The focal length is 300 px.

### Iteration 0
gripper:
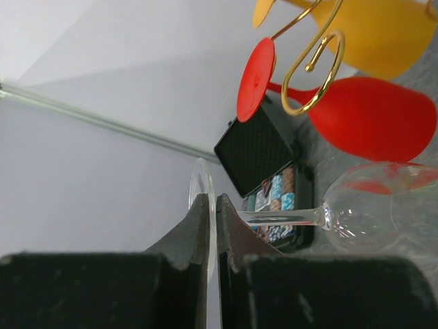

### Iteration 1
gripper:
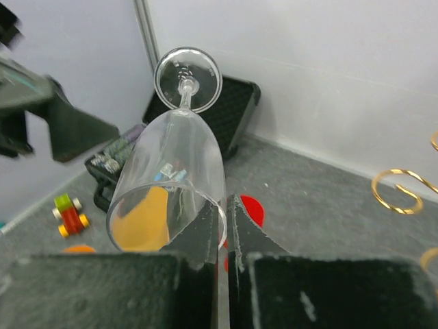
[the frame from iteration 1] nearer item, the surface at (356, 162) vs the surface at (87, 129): the surface at (87, 129)
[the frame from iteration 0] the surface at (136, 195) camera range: 100 cm
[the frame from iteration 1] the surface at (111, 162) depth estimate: 78 cm
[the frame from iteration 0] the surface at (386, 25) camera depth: 29 cm
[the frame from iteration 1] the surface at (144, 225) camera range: 15 cm
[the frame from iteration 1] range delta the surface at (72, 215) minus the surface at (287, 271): 67 cm
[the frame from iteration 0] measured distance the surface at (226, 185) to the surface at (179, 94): 41 cm
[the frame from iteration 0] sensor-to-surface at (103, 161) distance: 101 cm
